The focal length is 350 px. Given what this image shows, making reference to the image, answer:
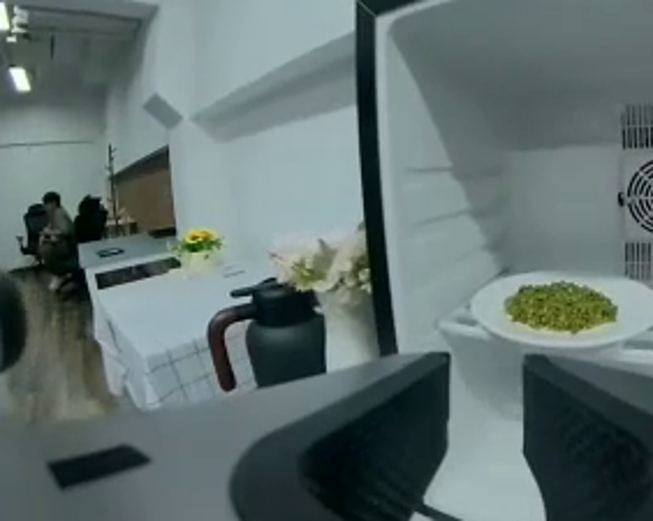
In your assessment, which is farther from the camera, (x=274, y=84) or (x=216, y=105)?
(x=216, y=105)

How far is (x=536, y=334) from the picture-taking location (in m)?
0.221

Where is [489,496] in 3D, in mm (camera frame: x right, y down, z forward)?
(125, 224, 278)

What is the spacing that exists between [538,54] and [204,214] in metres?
2.077

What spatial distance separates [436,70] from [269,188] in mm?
1401

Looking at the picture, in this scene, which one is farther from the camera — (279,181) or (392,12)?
(279,181)

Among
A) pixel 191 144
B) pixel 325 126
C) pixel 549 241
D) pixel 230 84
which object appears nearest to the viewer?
pixel 549 241

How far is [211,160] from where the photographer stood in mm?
2066

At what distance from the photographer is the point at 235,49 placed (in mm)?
1435

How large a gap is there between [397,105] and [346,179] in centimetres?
94.6

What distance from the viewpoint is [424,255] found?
0.870ft

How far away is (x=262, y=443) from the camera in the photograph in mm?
63

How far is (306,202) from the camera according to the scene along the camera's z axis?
138.0cm

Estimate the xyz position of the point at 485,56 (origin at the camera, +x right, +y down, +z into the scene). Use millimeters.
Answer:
(117, -166, 233)

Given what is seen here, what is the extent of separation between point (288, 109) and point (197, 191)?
938mm

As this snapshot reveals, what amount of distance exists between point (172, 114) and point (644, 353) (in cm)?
232.7

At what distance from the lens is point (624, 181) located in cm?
25.1

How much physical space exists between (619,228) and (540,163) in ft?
0.375

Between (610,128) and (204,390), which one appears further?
(204,390)

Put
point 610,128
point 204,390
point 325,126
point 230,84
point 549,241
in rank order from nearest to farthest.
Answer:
point 610,128
point 549,241
point 204,390
point 325,126
point 230,84

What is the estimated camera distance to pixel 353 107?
3.502 ft

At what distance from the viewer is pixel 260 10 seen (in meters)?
1.223

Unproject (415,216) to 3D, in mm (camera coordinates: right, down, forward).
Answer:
(64, -32, 254)
